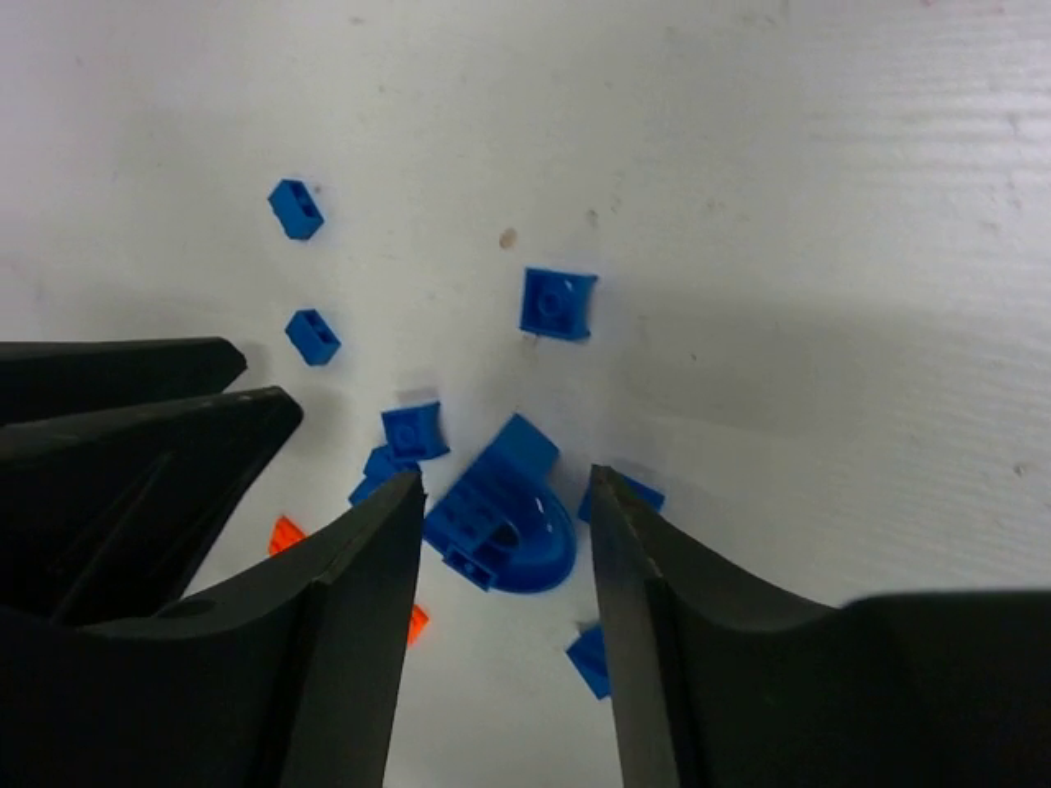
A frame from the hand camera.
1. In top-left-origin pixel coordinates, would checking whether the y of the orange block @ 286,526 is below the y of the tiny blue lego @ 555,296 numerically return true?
no
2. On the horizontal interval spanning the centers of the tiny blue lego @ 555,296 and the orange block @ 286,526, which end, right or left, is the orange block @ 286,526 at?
left
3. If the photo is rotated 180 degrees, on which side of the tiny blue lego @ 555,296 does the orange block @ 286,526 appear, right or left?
right
